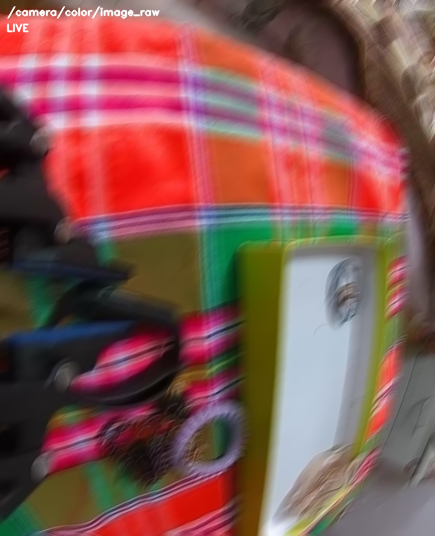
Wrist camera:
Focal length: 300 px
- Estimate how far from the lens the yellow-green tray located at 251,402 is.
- Roughly 15.8 centimeters.
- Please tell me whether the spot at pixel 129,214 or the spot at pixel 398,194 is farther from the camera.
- The spot at pixel 398,194.
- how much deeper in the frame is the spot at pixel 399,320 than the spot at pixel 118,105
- Roughly 20.8 centimeters.
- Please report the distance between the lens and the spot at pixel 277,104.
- Roughly 17.9 centimeters.
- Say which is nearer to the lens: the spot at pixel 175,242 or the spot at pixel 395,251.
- The spot at pixel 175,242.
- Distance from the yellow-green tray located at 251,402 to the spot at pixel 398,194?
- Roughly 29.4 centimeters.
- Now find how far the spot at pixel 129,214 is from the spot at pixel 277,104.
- Roughly 13.1 centimeters.
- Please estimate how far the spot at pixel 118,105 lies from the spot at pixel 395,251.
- Roughly 31.7 centimeters.
